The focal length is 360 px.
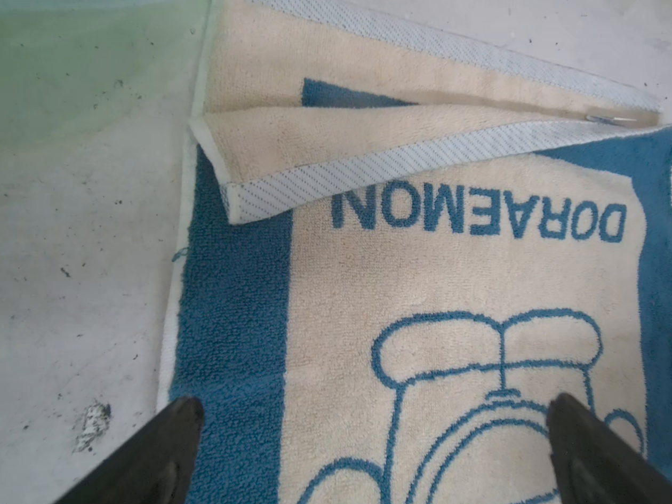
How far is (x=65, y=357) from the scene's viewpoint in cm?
16.7

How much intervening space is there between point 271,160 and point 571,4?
26.6 cm

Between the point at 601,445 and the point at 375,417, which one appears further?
the point at 375,417

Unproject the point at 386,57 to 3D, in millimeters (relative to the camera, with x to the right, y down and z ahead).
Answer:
(31, -111, 206)

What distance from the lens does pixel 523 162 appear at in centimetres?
21.7

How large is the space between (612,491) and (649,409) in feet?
0.831

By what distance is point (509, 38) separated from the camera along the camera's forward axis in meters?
0.230

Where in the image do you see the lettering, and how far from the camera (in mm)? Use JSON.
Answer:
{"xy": [367, 208], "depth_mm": 196}

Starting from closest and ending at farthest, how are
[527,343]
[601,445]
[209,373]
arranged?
1. [601,445]
2. [209,373]
3. [527,343]

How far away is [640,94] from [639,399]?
8.88 inches

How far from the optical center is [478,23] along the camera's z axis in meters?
0.224

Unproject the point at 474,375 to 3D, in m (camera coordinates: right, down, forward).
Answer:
(0.083, 0.068, 0.213)

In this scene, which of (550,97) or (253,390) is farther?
(550,97)

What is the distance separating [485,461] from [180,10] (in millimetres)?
281

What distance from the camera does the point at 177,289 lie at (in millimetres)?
178

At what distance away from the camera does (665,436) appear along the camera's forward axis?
25.1 cm

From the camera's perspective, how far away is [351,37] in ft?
0.656

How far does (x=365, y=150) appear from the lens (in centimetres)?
19.5
